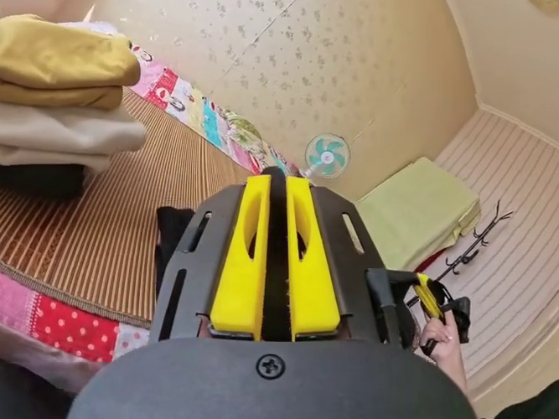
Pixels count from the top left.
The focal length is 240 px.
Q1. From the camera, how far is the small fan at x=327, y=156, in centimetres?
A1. 194.2 cm

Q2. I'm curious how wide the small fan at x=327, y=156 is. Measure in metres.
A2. 0.366 m

